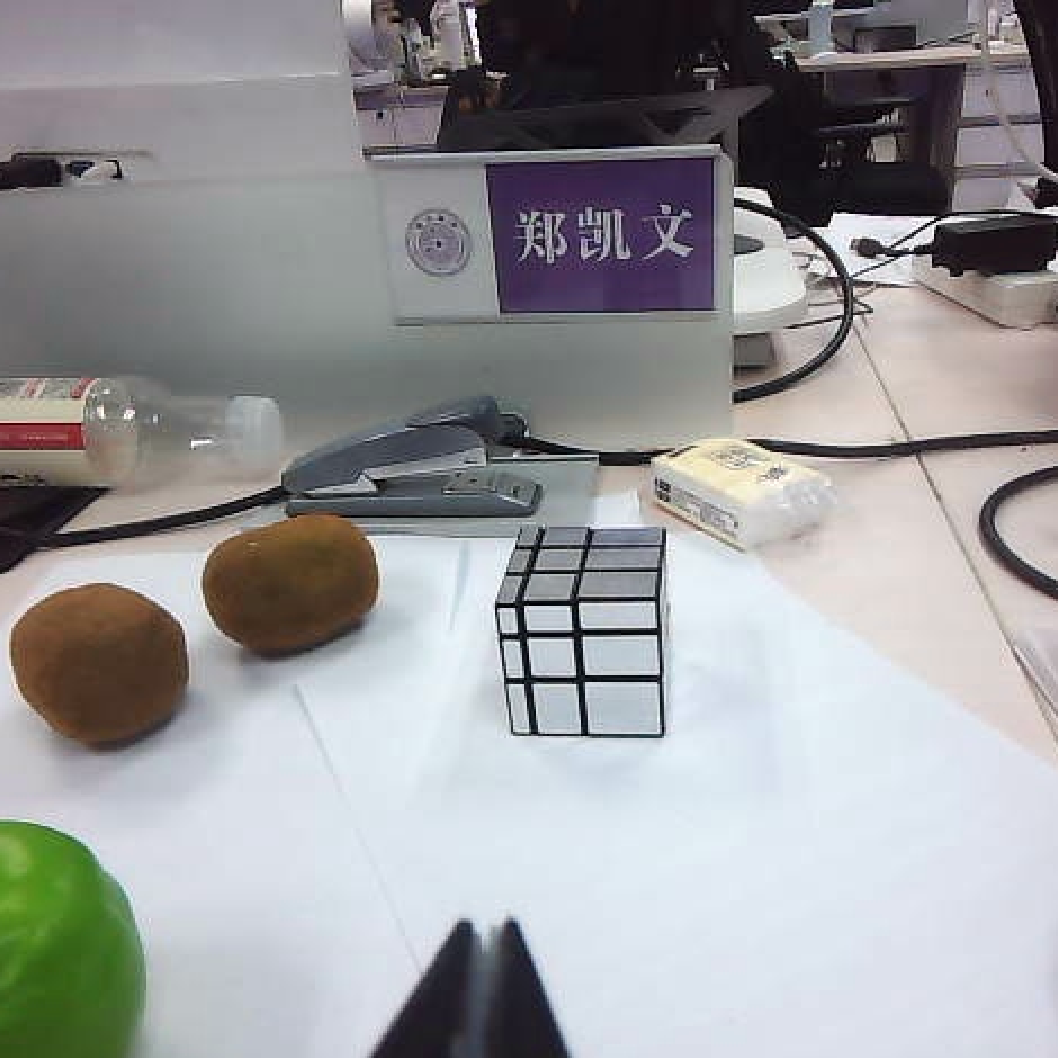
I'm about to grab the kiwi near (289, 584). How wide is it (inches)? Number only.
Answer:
2.7
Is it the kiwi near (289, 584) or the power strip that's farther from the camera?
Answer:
power strip
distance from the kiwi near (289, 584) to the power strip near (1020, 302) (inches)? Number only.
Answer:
23.9
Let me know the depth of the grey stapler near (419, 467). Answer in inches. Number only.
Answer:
21.1
